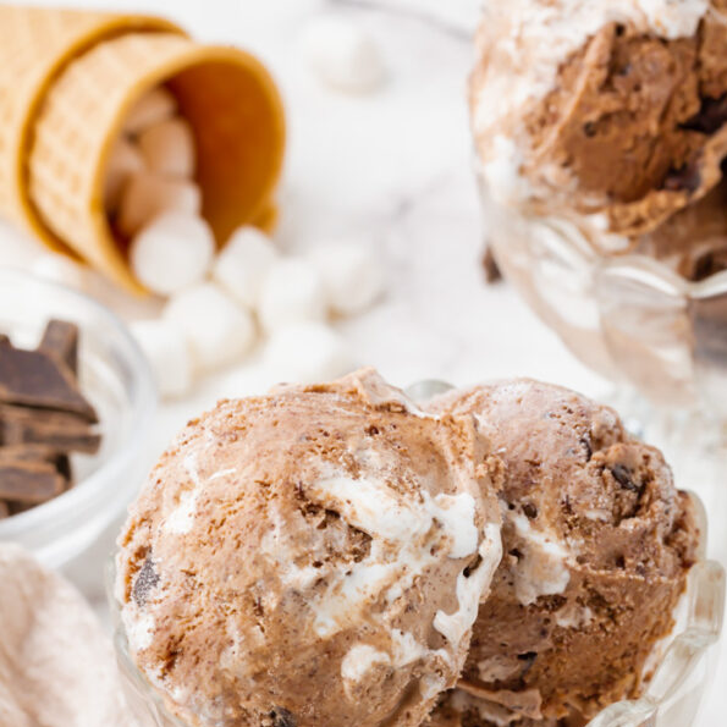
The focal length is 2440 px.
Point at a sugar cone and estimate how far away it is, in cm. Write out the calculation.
Pixel: (103, 110)
Endpoints: (31, 177), (277, 95)
Size in pixels = sqrt((277 - 31)^2 + (177 - 95)^2) = 259 px
Real size: about 5.8 cm
Distance = focal length * real size / size in pixels = 2440 * 5.8 / 259 = 54.6 cm
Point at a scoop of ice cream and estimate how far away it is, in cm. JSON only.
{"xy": [563, 574], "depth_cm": 36.2}
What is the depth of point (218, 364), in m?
0.54
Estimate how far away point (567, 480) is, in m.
0.36
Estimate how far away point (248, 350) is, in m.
0.54
